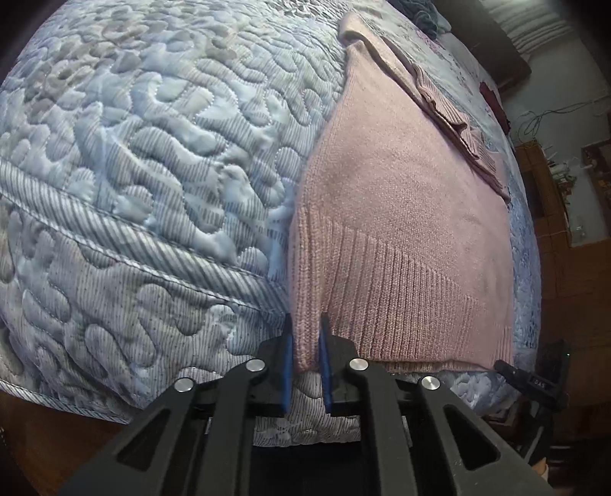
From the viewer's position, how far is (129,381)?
2.84 inches

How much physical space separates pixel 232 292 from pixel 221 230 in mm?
30

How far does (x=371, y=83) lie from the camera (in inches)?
7.73

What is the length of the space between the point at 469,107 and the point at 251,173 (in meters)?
0.853

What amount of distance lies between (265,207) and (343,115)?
0.095 meters

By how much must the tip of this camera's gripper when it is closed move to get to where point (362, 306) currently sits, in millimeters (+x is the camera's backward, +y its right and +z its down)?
(-6, 34, -7)

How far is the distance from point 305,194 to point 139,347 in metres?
0.109

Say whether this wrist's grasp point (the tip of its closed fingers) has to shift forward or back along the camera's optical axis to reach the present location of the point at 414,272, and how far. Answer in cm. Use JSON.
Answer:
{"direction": "forward", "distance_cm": 3.5}

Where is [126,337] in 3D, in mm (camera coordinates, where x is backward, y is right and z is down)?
(-75, -76, 33)

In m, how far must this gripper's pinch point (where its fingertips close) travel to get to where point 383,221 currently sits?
0.085

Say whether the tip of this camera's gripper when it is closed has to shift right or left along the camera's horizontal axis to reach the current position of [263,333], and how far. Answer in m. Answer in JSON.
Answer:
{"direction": "left", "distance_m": 0.021}

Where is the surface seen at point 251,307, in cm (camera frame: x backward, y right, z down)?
(-11.3, -2.7, 2.3)

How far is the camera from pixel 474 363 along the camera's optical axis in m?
0.223

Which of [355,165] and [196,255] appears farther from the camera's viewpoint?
[355,165]

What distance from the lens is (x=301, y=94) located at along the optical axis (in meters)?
0.140

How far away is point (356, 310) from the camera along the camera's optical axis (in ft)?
0.440

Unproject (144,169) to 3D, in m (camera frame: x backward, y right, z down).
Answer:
(-0.083, -0.074, -0.041)

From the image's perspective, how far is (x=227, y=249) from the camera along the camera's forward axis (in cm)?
10.9

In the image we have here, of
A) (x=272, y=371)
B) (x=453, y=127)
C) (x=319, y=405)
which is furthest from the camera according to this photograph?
(x=453, y=127)

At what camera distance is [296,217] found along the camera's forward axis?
0.115 meters

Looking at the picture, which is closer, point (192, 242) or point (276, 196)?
point (192, 242)

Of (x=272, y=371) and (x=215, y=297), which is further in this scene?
(x=215, y=297)

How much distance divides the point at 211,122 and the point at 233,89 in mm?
31

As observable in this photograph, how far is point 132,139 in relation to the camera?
7.8cm

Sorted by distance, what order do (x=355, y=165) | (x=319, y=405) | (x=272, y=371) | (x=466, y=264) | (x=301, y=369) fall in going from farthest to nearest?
(x=466, y=264), (x=355, y=165), (x=319, y=405), (x=301, y=369), (x=272, y=371)

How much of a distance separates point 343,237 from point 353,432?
0.442 feet

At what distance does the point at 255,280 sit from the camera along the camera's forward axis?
11.6cm
